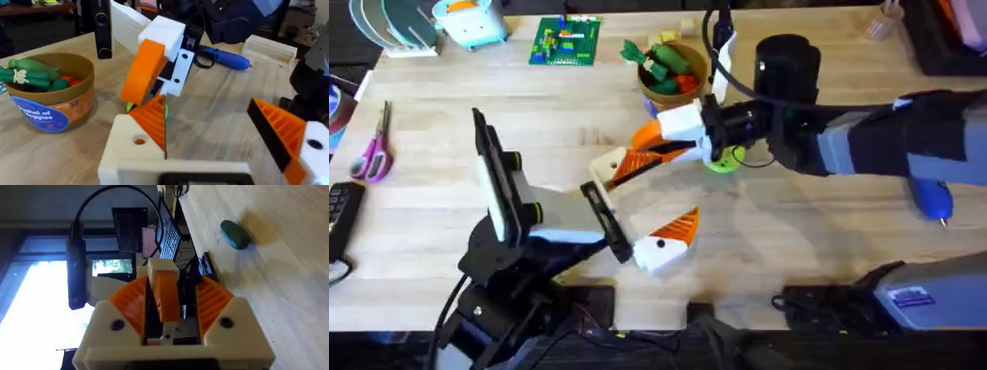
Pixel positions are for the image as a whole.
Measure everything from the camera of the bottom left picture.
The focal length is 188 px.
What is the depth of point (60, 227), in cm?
406.6
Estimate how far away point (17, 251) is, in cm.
384.2
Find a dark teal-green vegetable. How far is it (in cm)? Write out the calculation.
Pixel: (235, 235)
Edge pixels: (226, 242), (241, 227)
Span in the image = √((241 − 226)² + (242 − 227)²) = 21 px
Real span ≈ 3.6 cm
Distance from the camera = focal length × real span / span in the image = 188 × 3.6 / 21 = 32.2 cm
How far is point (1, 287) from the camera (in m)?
3.403
